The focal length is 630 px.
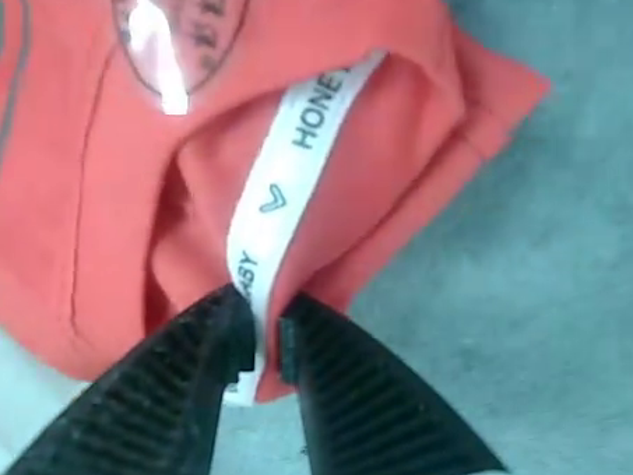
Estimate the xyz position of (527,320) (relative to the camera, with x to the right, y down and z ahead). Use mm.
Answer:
(63, 25, 192)

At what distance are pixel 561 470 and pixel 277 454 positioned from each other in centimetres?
10.8

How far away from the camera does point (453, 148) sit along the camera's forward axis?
0.13 metres

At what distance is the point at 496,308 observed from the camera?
7.56 inches

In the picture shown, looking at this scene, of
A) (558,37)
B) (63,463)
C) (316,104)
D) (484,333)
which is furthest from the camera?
(484,333)

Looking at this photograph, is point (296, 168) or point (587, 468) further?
point (587, 468)

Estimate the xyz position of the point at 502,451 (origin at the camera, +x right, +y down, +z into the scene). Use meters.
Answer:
(0.065, 0.075, 0.229)

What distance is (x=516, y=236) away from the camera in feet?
0.58

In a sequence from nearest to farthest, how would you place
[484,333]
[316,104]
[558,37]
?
[316,104] < [558,37] < [484,333]

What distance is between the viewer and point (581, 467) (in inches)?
8.75

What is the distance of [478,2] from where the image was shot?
0.469 ft

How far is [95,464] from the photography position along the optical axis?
8.5 cm

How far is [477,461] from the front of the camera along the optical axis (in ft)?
0.29

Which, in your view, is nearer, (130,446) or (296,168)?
(130,446)

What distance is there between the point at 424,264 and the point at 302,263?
0.07m

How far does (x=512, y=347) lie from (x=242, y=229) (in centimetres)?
10.9

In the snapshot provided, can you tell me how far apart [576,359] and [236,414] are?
0.13 metres

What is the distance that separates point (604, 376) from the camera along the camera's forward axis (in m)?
0.20

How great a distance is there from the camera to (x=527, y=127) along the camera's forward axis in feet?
0.52

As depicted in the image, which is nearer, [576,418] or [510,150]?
[510,150]

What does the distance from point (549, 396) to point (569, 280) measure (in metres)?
0.05

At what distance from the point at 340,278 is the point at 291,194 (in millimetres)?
29

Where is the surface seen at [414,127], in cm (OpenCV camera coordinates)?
(1.9, -2.2, 12.5)
